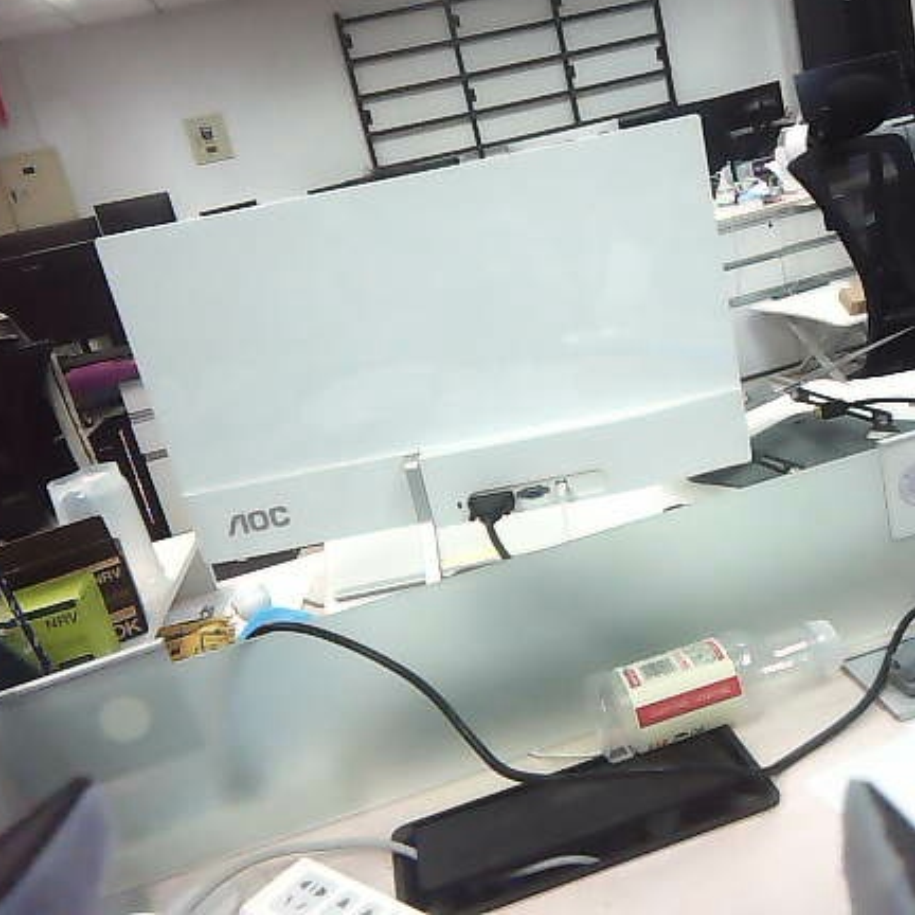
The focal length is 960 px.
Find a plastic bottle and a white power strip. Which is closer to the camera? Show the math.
Plastic bottle: pixel (655, 702), depth: about 70.7 cm
White power strip: pixel (306, 882), depth: about 62.6 cm
Compare the depths: 62.6 < 70.7
Answer: white power strip
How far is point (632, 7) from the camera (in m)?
6.660
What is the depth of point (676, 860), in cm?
62.5
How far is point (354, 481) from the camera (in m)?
0.895
